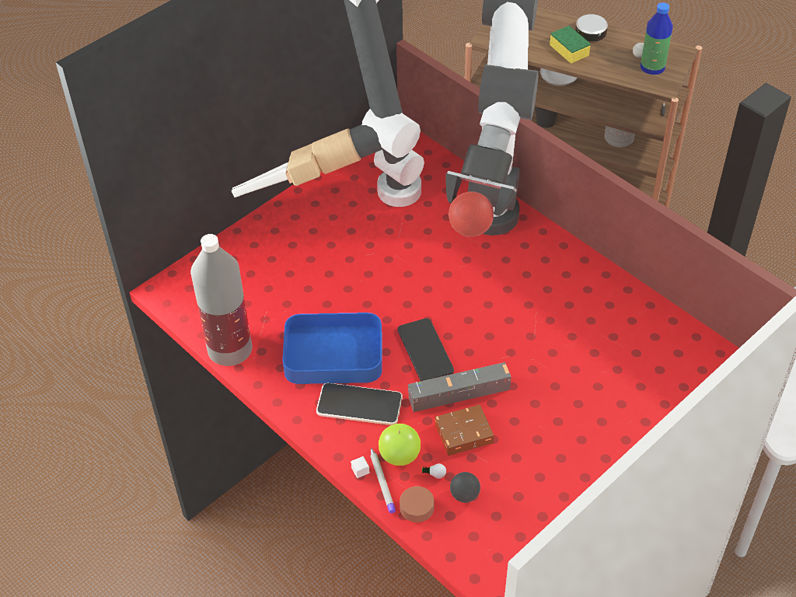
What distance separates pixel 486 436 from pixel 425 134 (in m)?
0.852

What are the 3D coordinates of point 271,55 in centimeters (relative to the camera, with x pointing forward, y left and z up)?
(248.1, 24.9, 47.9)

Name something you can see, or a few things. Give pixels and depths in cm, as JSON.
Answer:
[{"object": "bottle", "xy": [221, 304], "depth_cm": 230.6}, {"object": "tray", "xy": [333, 348], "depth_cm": 246.6}]

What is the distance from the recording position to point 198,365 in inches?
114.05

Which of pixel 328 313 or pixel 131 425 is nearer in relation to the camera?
pixel 328 313

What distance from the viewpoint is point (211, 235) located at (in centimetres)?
224.5

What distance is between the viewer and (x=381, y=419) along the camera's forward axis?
2.349 metres

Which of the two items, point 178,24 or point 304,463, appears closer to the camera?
point 178,24

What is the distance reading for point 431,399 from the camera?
235.3 cm

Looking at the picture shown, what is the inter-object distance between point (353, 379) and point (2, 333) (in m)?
1.658

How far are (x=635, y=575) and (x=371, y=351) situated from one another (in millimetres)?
669

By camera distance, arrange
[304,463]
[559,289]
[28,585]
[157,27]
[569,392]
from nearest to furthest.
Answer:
1. [157,27]
2. [569,392]
3. [559,289]
4. [28,585]
5. [304,463]

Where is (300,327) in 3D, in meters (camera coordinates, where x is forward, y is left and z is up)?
(2.502, 0.194, -0.058)

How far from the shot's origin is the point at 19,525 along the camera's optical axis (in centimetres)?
325.6

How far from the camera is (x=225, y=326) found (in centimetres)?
235.5

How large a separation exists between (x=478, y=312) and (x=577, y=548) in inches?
24.84

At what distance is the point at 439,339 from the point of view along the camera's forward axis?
2471mm

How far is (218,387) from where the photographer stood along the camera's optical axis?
3.008m
